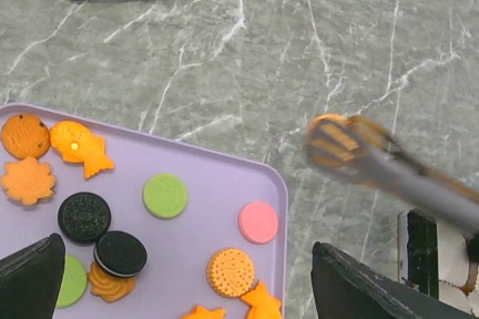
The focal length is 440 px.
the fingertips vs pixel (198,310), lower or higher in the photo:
Higher
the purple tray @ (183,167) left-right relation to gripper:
Left
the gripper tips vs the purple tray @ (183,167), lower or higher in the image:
Lower
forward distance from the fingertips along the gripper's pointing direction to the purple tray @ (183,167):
8.8 inches
